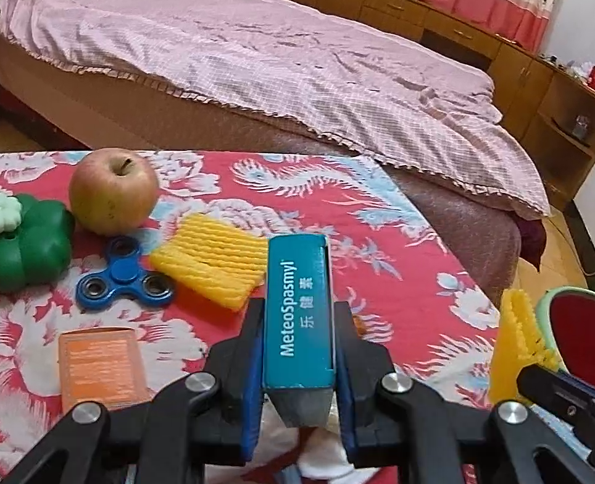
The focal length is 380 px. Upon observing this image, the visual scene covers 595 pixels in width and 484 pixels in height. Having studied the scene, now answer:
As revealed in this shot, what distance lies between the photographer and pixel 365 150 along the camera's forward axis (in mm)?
744

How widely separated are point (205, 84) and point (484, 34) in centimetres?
256.2

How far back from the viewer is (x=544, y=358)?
157 millimetres

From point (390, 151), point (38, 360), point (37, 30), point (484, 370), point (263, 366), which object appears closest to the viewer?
point (263, 366)

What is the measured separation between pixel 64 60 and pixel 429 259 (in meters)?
1.102

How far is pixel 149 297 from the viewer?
0.247 metres

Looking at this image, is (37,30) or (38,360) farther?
(37,30)

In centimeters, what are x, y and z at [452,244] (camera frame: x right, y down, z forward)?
(32.0, 0.9, 73.9)

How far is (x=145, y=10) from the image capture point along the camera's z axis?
1.149 meters

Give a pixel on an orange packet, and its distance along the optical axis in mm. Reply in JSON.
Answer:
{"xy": [99, 367], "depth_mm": 162}

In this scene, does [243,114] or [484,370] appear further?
[243,114]

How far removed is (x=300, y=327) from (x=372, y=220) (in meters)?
0.311

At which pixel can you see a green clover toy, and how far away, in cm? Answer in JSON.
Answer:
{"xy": [21, 243], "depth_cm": 21.8}

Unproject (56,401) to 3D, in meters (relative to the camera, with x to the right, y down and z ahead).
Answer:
(-0.141, 0.097, 0.177)

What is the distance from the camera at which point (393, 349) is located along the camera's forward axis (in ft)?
0.907

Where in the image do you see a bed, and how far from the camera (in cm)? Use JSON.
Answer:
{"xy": [246, 64], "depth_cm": 84.5}

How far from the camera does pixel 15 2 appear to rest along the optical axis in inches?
36.59

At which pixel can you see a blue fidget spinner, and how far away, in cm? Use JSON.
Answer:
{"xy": [123, 283], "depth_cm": 24.6}

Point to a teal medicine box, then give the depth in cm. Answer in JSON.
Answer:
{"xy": [300, 317], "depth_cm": 10.2}

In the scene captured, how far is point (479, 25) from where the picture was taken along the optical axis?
8.255 ft

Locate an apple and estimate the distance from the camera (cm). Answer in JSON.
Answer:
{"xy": [114, 190], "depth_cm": 24.8}

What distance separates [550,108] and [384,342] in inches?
104.67

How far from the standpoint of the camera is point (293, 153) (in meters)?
0.772
